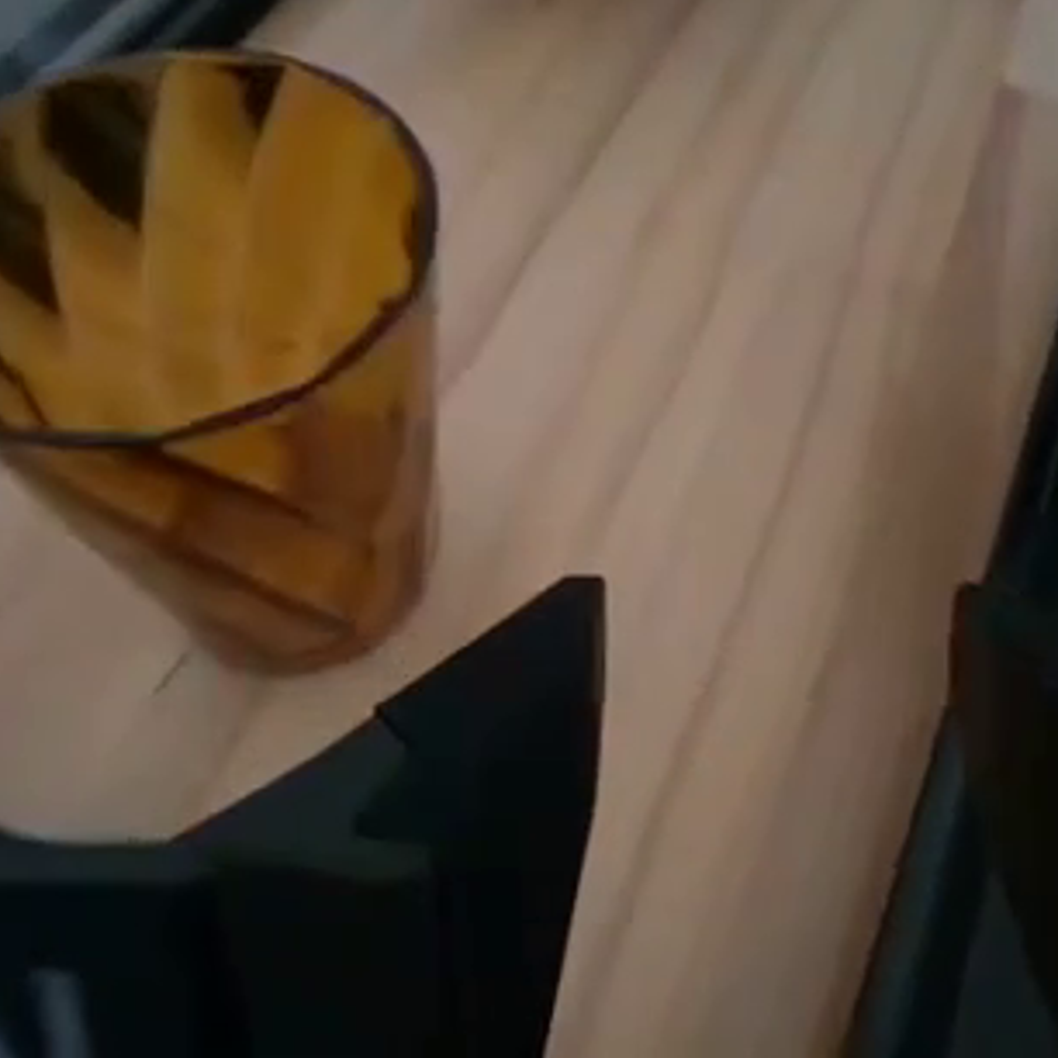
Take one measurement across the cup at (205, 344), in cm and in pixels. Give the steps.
Physical size ≈ 8.5 cm
Edges: (62, 511), (398, 121)
Size in pixels = sqrt((398 - 62)^2 + (511 - 121)^2) = 515 px
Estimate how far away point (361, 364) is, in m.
0.171
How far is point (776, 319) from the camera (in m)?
0.324
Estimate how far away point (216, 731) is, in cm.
24.5
